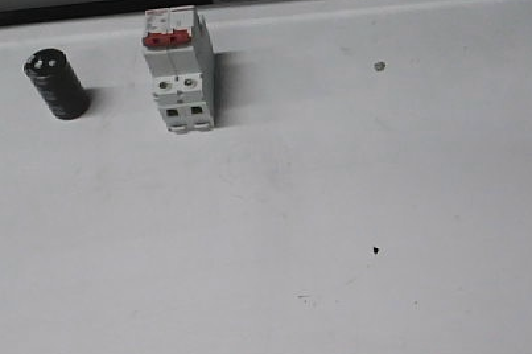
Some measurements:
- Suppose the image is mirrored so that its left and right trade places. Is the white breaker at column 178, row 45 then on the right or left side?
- Right
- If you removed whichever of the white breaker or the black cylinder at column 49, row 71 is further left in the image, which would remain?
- The white breaker
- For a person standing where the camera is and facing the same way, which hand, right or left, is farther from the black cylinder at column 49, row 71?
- Right
